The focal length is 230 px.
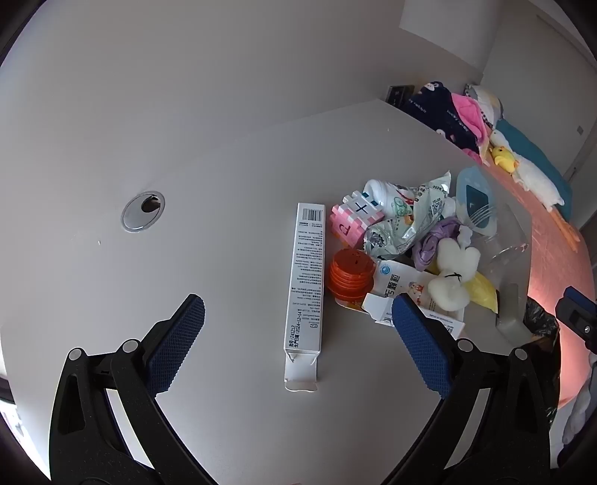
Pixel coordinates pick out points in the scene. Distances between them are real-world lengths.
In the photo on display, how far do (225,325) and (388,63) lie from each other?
0.622 m

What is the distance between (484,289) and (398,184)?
188 mm

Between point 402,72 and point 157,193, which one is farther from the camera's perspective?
point 402,72

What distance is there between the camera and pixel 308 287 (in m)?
0.178

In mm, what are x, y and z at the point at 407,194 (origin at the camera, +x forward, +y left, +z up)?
(243, -125, 51)

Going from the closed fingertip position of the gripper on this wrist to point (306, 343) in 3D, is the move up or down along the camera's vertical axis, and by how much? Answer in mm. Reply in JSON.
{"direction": "down", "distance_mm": 41}

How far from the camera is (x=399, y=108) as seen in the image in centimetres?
59.1

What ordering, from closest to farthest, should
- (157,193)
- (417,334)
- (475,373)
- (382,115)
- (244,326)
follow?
(475,373) → (417,334) → (244,326) → (157,193) → (382,115)

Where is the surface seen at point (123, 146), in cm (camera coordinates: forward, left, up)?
(20.0, 21.2, 11.1)

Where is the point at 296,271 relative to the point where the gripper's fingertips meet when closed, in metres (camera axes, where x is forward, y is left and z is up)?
(0.054, 0.003, 0.008)

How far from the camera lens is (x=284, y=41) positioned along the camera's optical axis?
0.243 meters

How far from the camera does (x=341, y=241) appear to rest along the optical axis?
0.778 feet

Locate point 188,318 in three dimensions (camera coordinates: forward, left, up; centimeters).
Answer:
(8.7, 4.8, -3.5)

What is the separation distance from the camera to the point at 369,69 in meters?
0.390

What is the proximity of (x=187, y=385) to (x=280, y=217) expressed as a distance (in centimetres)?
19.1

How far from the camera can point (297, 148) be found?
323 millimetres

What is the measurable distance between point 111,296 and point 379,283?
274 millimetres

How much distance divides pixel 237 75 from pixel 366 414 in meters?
0.409

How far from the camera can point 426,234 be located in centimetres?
20.6

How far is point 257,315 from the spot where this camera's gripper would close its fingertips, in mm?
75

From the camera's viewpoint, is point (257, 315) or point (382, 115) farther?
point (382, 115)

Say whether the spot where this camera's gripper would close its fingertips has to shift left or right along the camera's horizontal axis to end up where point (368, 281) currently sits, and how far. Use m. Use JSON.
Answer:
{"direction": "right", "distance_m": 0.058}

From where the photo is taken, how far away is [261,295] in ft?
0.650

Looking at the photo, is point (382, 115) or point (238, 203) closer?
point (238, 203)

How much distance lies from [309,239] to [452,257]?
14.1 centimetres

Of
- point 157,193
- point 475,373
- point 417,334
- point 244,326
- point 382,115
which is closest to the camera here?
point 475,373

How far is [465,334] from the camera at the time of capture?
18.9 centimetres
